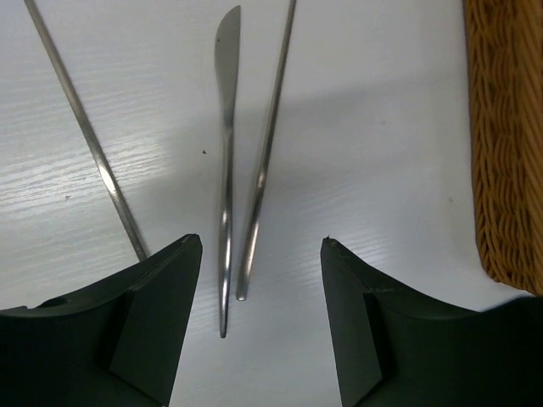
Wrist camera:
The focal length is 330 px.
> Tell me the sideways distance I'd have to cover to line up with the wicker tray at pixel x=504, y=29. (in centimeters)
right: 15.4
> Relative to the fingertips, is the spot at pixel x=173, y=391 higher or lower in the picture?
lower
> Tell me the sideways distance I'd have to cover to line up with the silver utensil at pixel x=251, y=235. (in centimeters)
left: 0.8
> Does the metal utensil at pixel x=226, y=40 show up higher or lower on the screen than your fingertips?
higher
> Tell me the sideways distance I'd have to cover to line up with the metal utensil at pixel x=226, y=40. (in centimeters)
left: 2.3
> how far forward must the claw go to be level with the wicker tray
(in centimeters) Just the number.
14.2
